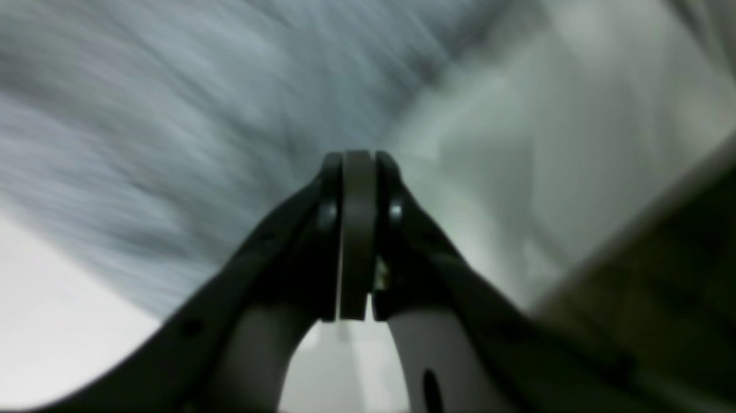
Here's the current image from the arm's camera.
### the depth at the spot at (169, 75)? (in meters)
approx. 0.174m

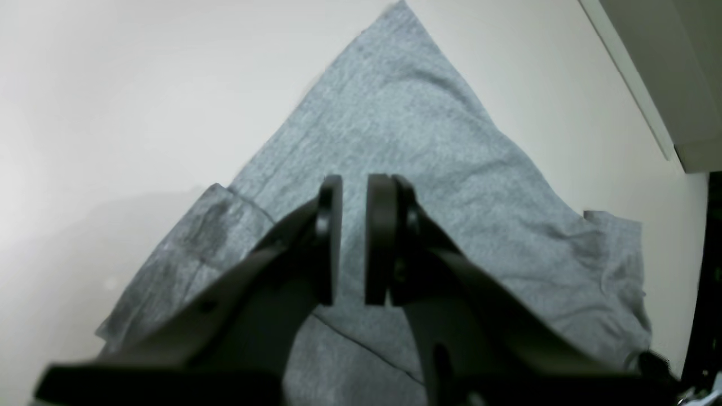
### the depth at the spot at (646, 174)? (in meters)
approx. 0.573m

